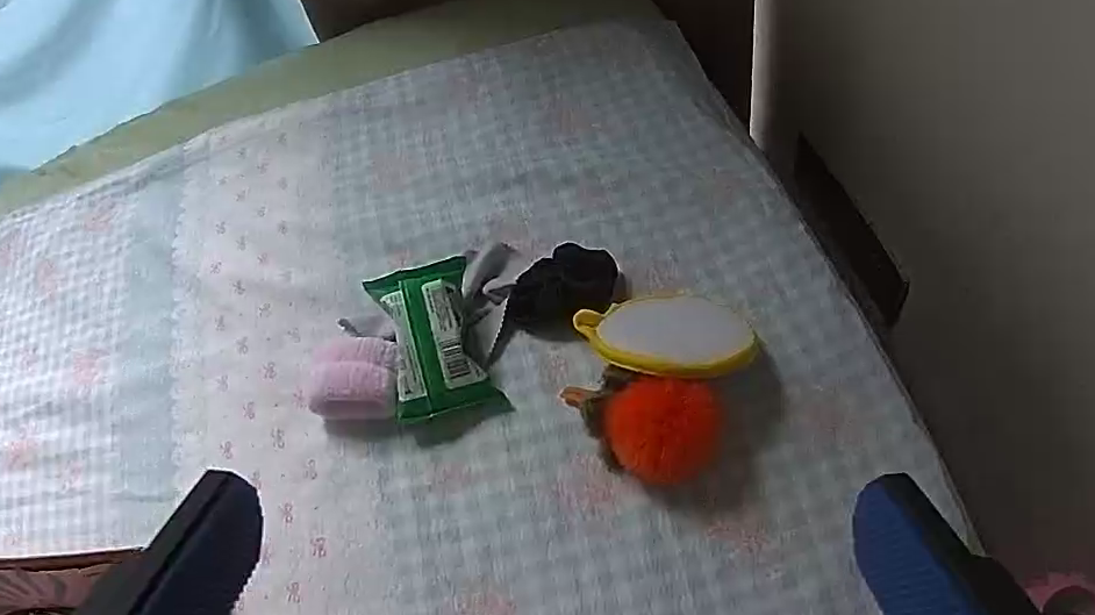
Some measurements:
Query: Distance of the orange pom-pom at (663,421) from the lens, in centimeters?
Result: Around 40.6cm.
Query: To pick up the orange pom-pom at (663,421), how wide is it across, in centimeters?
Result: Somewhere near 6.9cm.
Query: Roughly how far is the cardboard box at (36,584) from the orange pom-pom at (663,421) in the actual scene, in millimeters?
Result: Best guess: 465mm.
